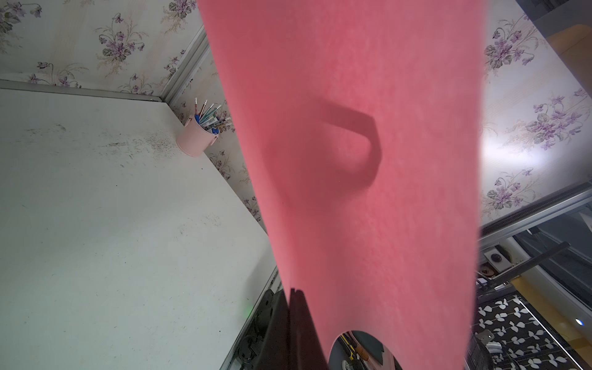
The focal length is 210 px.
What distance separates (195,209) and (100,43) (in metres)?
0.468

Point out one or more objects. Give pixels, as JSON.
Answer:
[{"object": "pink margin", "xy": [368, 208]}]

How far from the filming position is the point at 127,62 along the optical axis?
62.0 centimetres

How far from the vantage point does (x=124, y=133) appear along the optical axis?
575mm

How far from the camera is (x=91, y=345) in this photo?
1.063 feet

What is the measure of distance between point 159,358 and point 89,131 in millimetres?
502

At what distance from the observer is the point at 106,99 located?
23.37 inches

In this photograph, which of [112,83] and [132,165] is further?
[112,83]

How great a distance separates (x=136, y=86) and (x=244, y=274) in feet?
2.259

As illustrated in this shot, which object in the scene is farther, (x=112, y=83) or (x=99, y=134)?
(x=112, y=83)

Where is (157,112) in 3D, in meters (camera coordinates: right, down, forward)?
(-0.470, -0.228, 0.724)

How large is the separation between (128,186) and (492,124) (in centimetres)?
97.0

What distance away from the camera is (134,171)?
0.537 meters

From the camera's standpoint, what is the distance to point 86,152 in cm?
47.4

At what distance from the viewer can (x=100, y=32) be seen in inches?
20.30

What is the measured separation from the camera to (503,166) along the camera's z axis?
587mm

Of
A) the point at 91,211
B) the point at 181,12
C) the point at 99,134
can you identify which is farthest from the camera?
the point at 181,12

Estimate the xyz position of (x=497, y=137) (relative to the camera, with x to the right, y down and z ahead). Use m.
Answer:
(0.573, -0.117, 0.578)
